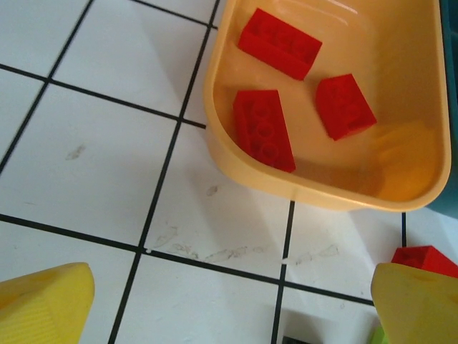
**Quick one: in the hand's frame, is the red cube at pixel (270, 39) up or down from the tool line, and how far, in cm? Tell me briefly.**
Shift 6.8 cm up to line up.

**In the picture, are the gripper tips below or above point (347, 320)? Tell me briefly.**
The gripper tips appear above point (347, 320) in the picture.

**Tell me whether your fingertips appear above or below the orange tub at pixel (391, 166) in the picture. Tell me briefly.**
The fingertips appear below the orange tub at pixel (391, 166) in the picture.

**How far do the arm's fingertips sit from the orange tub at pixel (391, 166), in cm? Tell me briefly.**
The fingertips are 17.8 cm from the orange tub.

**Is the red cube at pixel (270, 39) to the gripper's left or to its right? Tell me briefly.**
It's right for the red cube at pixel (270, 39).

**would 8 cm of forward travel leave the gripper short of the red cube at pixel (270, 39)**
yes

